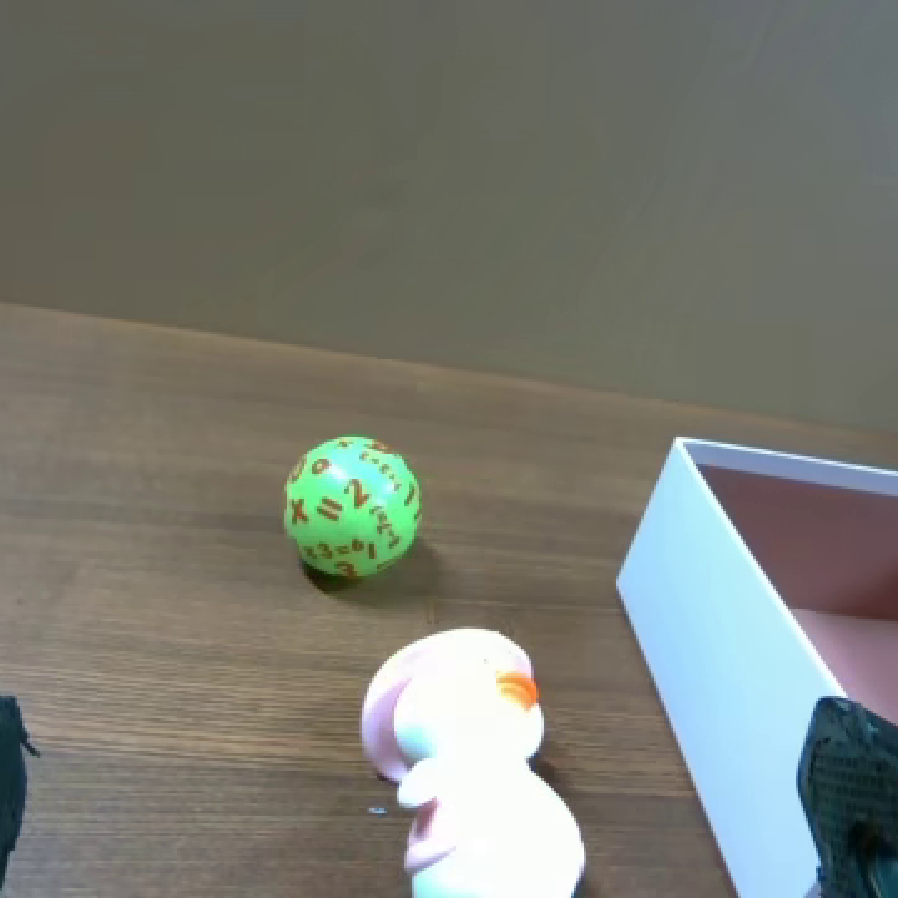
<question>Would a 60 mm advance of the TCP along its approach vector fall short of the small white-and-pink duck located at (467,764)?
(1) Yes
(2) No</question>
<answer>1</answer>
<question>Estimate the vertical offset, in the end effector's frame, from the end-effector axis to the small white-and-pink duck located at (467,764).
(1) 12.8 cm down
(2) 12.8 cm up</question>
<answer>1</answer>
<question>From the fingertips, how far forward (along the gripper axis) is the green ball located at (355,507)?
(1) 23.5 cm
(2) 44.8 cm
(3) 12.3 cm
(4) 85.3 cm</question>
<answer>1</answer>
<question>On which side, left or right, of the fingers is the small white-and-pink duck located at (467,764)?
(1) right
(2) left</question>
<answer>1</answer>
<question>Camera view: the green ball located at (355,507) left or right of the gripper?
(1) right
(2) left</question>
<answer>2</answer>
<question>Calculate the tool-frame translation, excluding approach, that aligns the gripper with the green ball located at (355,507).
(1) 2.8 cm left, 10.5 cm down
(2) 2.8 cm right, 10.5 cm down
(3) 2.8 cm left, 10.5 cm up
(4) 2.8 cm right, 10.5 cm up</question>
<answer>1</answer>
